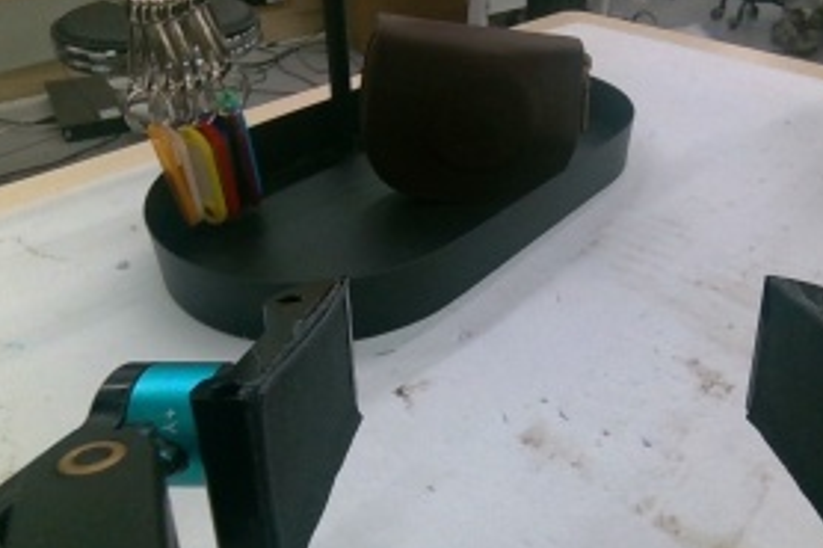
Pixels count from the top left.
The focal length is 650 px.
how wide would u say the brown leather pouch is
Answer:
4.2 inches
